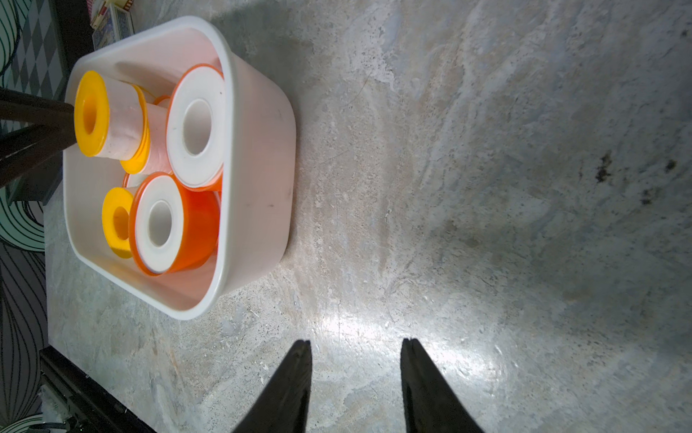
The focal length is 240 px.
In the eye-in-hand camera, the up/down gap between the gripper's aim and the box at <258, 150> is 0.057 m up.
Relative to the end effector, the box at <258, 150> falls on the left.
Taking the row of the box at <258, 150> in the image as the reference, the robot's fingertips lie below it.
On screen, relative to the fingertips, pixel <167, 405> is lower.
